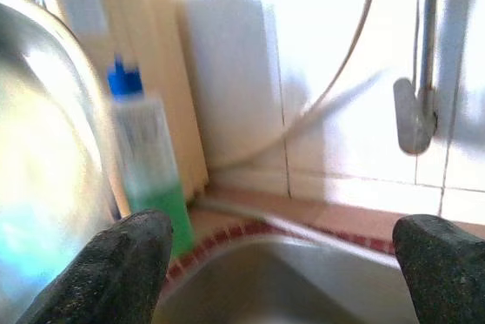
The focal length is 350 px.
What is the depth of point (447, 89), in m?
0.33
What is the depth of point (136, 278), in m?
0.07
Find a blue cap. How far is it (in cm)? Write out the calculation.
Location: (124, 83)
Endpoints: (107, 77), (139, 73)
Apparent span = √((139 − 107)² + (77 − 73)²) = 32 px
Physical span ≈ 3.0 cm
Depth = focal length × physical span / apparent span = 350 × 3.0 / 32 = 32.8 cm
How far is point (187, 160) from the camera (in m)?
0.47
